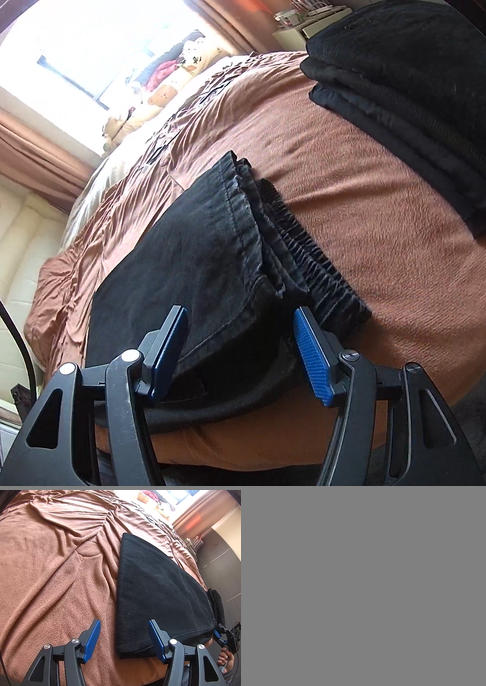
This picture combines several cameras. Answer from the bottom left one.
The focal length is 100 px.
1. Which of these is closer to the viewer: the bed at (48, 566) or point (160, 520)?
bed at (48, 566)
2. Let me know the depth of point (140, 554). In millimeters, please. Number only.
241
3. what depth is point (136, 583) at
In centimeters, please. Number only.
18.4
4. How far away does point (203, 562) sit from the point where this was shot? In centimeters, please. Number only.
122.3
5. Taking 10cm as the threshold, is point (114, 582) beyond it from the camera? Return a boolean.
True
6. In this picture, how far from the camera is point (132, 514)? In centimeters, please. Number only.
42.1
